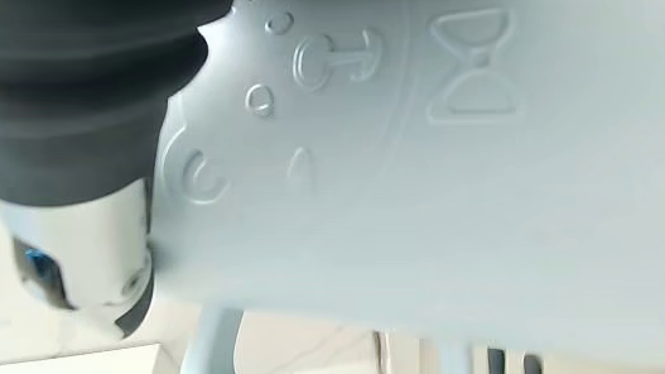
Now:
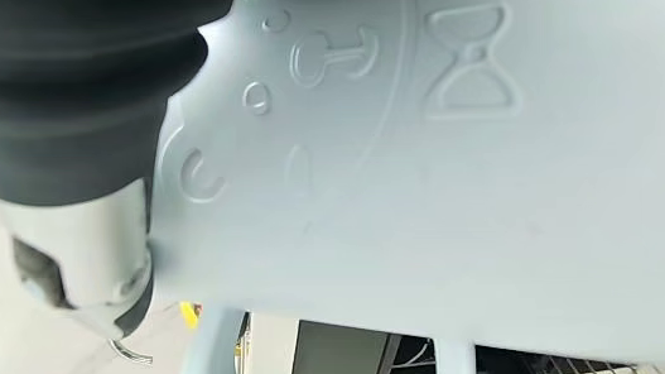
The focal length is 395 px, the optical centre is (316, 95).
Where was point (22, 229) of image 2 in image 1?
on the gripper
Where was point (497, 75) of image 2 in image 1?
moved
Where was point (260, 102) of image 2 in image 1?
moved
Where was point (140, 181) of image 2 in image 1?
on the gripper
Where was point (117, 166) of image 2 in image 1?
on the gripper
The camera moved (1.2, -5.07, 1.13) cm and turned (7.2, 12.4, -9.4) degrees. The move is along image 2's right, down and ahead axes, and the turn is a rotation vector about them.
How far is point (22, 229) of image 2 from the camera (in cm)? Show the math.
In image 1: it moves with the camera, so can't triangulate
Estimated depth ≈ 6.7 cm
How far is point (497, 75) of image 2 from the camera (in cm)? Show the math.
In image 1: it moved, so can't triangulate
Estimated depth ≈ 7.1 cm
